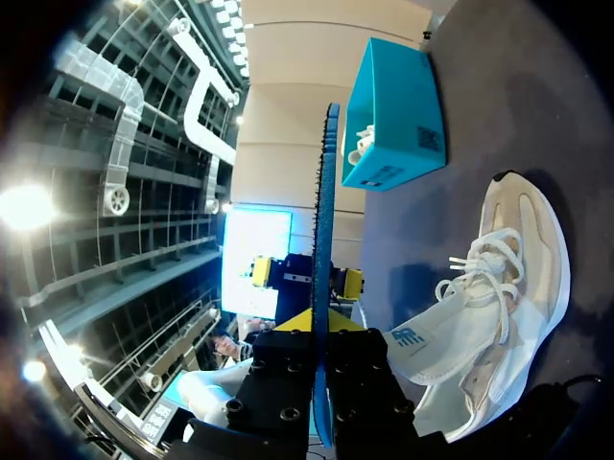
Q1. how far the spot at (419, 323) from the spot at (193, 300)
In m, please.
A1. It comes to 7.375 metres.

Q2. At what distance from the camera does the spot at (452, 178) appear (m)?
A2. About 0.278 metres from the camera.

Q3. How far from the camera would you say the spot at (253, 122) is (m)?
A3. It's 1.844 metres away.

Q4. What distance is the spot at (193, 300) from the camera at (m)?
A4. I'd say 5.632 metres.

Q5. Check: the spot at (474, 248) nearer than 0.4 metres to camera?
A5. Yes.

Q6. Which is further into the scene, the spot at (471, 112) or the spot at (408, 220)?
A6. The spot at (408, 220), I'd say.

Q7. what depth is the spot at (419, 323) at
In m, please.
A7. The spot at (419, 323) sits about 0.120 metres away.

